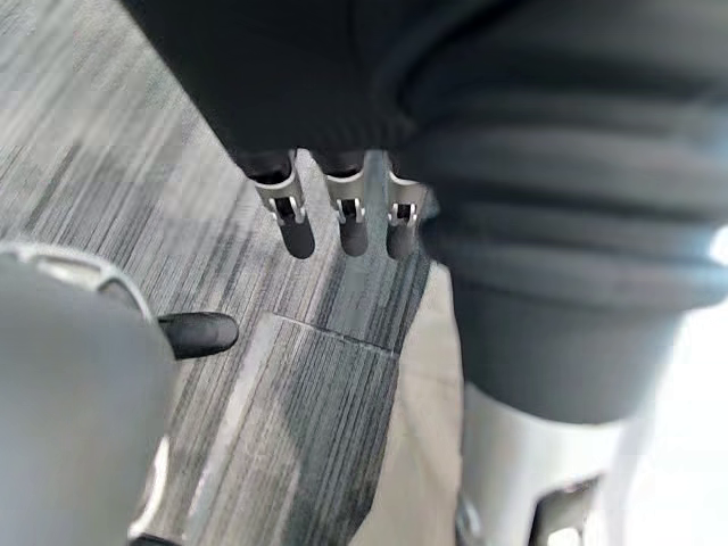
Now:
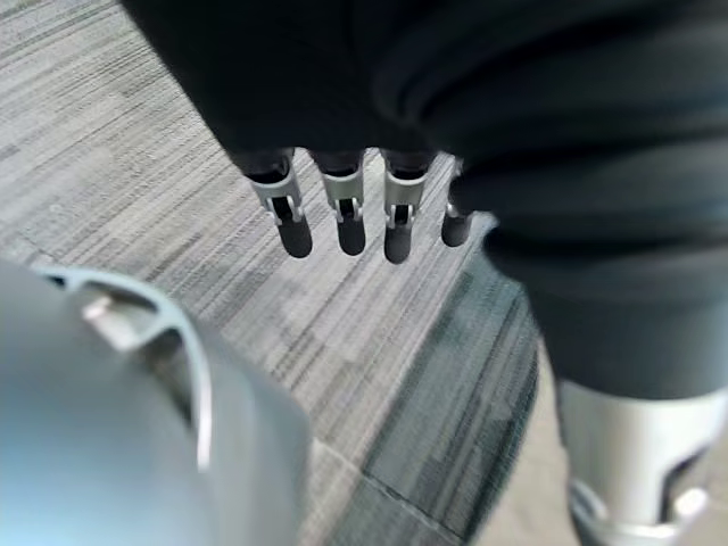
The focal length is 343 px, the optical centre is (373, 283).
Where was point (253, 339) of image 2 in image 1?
[176, 238]
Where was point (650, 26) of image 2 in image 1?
on the gripper
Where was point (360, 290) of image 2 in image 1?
hidden
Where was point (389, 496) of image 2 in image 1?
[346, 341]
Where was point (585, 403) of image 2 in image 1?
on the gripper
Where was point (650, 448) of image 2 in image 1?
on the gripper
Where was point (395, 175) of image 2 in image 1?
on the gripper
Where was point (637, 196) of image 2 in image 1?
on the gripper
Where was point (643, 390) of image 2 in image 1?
on the gripper
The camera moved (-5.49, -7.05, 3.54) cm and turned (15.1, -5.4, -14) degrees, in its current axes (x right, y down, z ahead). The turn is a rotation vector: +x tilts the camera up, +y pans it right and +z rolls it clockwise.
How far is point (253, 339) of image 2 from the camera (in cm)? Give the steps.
Same point in image 1: (176, 238)
Lens distortion: small
Without the rotation = (176, 238) rotated by (-15.1, 5.4, 14) degrees = (224, 288)
Shift in y = 288 - 339 = -51 px
Pixels from centre = 288 - 283 = 5 px
Depth = (focal length * move down - pixels from centre * move ahead) / shift = (343 * (-7.05) - 5 * 3.54) / (-51) = (-2418.15 - 17.7) / (-51) = -2435.85 / (-51) = 47.8 cm
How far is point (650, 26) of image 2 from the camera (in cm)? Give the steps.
Same point in image 1: it moves with the camera, so can't triangulate
Depth by eye: about 4.2 cm
